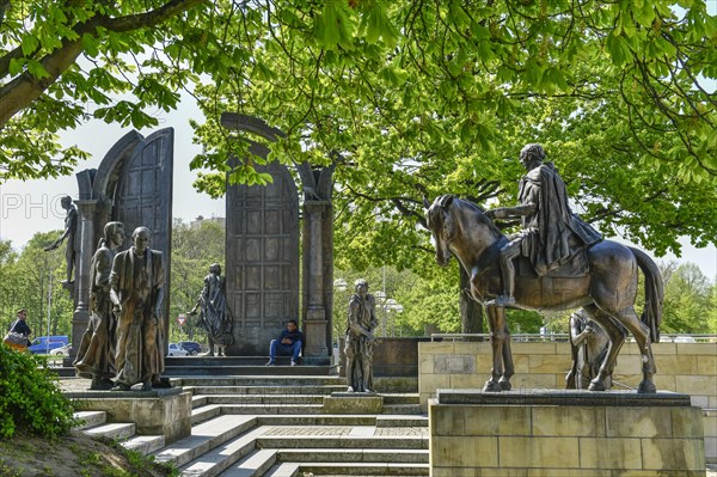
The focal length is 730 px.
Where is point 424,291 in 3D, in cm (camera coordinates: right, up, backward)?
(403, -319, -4431)

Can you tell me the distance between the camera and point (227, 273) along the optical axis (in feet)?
68.3

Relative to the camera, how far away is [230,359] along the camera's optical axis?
19688 mm

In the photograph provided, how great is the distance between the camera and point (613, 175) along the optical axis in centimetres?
2072

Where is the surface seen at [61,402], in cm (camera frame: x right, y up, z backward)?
(-284, -156, -697)

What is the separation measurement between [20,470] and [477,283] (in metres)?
4.69

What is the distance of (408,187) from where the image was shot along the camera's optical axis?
69.4 feet

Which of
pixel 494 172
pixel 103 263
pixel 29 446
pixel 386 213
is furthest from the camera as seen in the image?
pixel 386 213

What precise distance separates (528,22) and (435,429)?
13.3ft

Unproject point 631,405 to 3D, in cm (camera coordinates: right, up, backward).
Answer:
(274, -168, -731)

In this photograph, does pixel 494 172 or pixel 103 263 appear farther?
pixel 494 172

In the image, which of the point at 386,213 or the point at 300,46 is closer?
the point at 300,46

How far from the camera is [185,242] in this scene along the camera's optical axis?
64.3 meters

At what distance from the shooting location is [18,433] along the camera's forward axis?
249 inches

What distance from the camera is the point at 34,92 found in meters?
6.39

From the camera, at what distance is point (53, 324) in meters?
60.2

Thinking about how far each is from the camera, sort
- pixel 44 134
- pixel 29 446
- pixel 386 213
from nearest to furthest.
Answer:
pixel 29 446
pixel 44 134
pixel 386 213

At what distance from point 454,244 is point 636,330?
2.10 metres

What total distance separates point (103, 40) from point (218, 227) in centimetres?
5958

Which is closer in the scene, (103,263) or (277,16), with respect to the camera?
(277,16)

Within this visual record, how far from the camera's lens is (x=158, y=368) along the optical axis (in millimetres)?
10086

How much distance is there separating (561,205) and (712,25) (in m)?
2.88

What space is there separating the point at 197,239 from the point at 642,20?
61.8 meters
